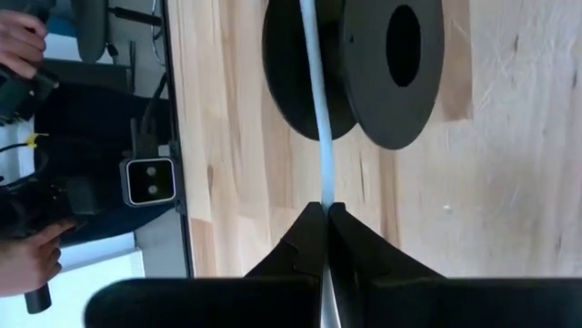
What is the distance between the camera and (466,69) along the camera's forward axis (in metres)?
0.11

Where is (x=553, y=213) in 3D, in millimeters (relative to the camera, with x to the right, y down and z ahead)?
(88, 17, 99)

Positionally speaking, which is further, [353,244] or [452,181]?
[452,181]

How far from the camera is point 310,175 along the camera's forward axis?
0.18 metres

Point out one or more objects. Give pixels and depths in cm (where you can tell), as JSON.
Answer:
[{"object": "spool", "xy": [365, 63], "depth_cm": 8.0}, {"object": "cable", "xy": [313, 82]}]

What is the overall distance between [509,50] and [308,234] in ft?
0.32

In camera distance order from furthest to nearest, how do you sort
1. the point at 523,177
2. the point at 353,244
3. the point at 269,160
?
1. the point at 269,160
2. the point at 523,177
3. the point at 353,244

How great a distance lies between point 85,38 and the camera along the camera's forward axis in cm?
137.4

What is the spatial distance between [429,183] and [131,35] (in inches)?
107.51

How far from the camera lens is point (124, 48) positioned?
242.7cm

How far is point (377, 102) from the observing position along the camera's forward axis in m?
0.09

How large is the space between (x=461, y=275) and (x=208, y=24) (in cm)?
25.2

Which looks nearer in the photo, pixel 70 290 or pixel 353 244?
pixel 353 244

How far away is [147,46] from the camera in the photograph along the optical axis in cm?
203.7

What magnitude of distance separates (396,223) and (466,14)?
9.3 centimetres

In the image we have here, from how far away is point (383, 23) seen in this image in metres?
0.08

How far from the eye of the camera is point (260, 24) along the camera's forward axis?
0.20 m

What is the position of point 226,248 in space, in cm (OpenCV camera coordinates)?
(-6.2, 7.4, 26.2)
